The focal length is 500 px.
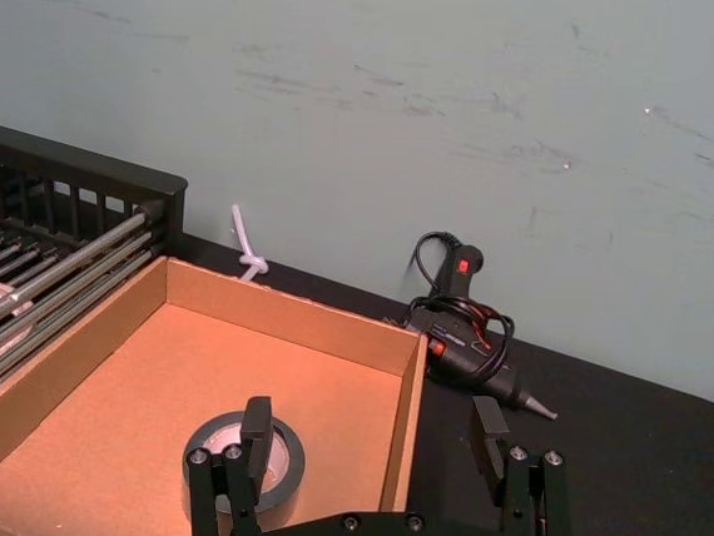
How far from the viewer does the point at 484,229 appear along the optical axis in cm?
39.9

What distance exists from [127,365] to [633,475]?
0.333 metres

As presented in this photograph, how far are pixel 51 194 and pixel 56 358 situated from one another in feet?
0.532

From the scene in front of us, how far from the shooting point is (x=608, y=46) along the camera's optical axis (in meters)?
0.323

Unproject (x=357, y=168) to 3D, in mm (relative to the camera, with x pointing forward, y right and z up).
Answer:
(404, 0, 81)

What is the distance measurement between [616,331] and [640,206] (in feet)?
0.361

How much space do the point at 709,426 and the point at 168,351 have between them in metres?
0.403

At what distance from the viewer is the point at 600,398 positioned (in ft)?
1.246

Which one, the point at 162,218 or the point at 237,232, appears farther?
the point at 237,232

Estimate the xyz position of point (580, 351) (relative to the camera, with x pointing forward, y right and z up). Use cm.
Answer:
(42.6, 19.3, -7.2)

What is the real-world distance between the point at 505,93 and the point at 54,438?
1.163 feet

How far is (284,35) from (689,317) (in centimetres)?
38.5

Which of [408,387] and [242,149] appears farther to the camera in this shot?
[242,149]

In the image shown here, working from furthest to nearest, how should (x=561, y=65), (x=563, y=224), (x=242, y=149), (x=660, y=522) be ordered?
(x=242, y=149) > (x=563, y=224) > (x=561, y=65) > (x=660, y=522)

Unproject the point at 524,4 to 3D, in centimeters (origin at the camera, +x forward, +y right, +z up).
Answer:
(32.5, 11.1, 17.5)

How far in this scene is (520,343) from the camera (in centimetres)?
42.4

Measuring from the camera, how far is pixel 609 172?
35.6 centimetres

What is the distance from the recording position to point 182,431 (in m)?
0.277

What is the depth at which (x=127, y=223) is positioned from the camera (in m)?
0.310

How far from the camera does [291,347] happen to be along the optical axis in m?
0.357

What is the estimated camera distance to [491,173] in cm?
37.8

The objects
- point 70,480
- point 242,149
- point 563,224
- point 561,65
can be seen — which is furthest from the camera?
point 242,149
